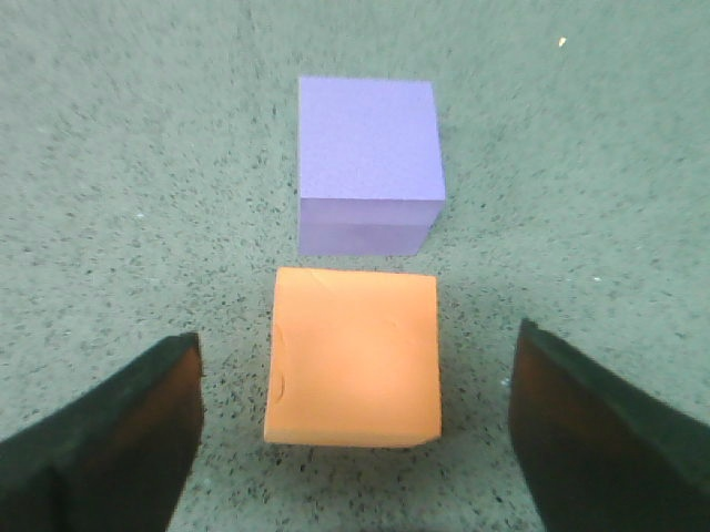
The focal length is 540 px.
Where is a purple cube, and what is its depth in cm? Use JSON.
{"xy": [373, 191], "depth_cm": 22.5}
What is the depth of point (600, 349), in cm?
27.0
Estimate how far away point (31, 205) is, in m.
0.272
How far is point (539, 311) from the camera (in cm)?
27.5
